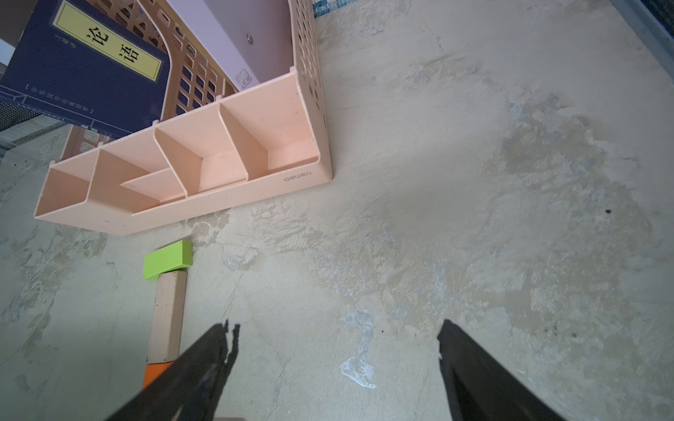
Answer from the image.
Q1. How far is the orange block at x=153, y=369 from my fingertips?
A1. around 10.7 inches

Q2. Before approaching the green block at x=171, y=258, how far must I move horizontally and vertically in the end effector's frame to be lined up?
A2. left by 7.9 inches and down by 3.6 inches

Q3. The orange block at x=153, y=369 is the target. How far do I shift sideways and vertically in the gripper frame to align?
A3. left by 7.7 inches and down by 6.6 inches

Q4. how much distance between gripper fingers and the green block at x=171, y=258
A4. around 11.0 inches

